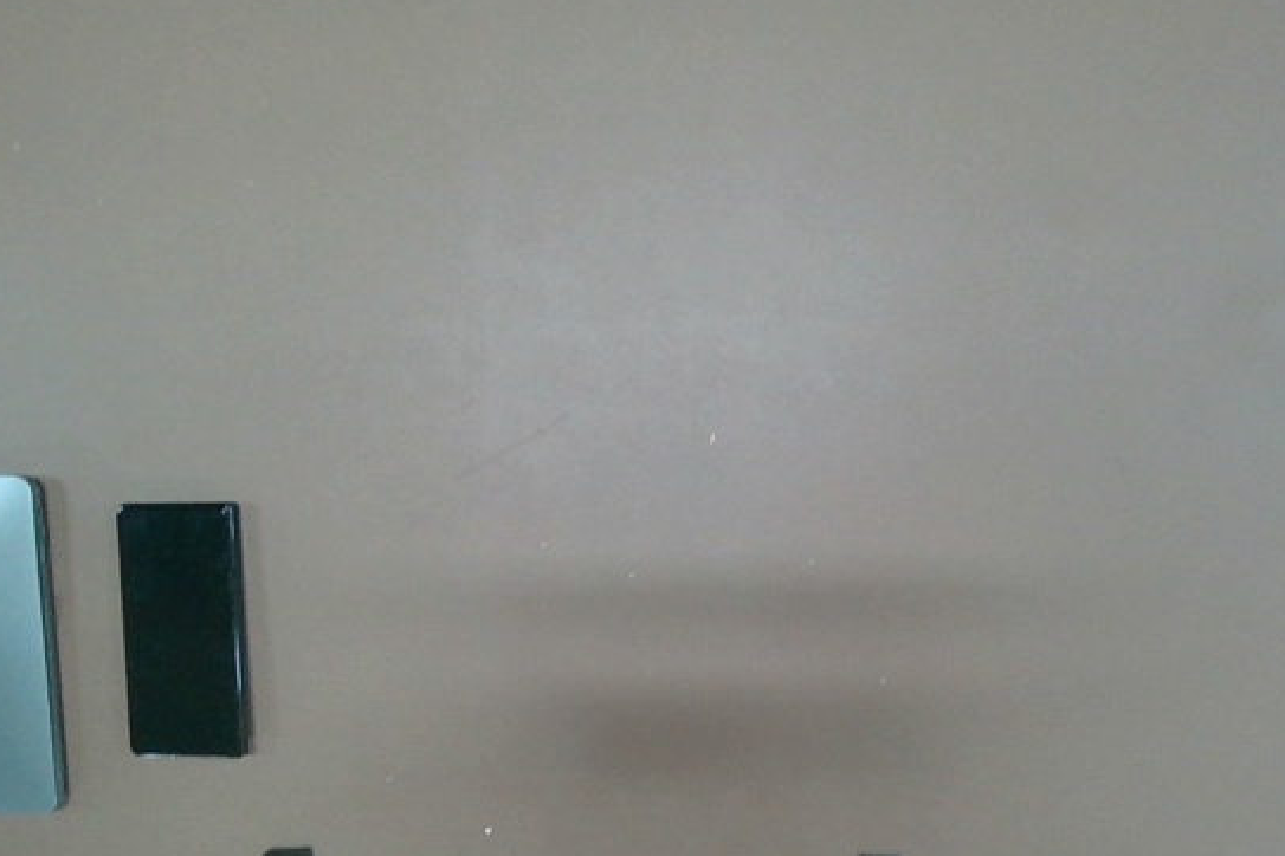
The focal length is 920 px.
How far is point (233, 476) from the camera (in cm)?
54.9
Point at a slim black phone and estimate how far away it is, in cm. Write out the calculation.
Position in the image: (181, 549)
Edge pixels: (177, 504), (190, 752)
Size in pixels = sqrt((190 - 177)^2 + (752 - 504)^2) = 248 px
Real size ≈ 15.3 cm
Depth = focal length * real size / size in pixels = 920 * 15.3 / 248 = 56.8 cm
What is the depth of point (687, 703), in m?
0.555
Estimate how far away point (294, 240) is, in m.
0.532
